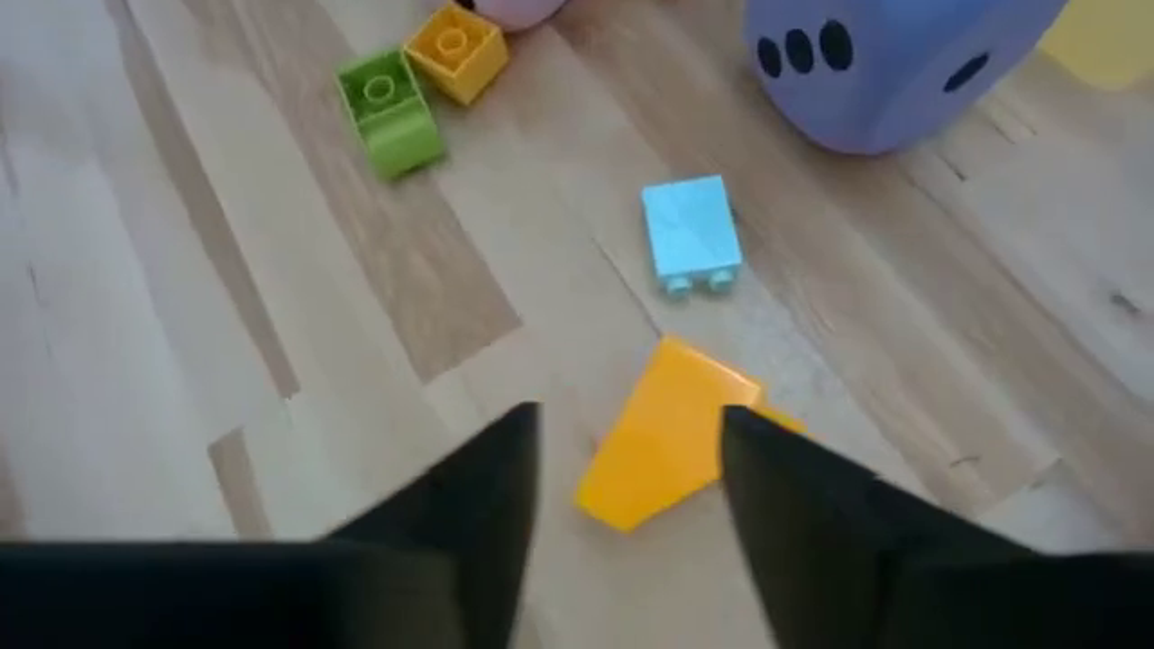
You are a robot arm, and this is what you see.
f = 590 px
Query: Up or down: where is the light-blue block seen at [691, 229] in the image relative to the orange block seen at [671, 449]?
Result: up
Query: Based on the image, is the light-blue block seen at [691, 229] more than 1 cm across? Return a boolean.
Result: True
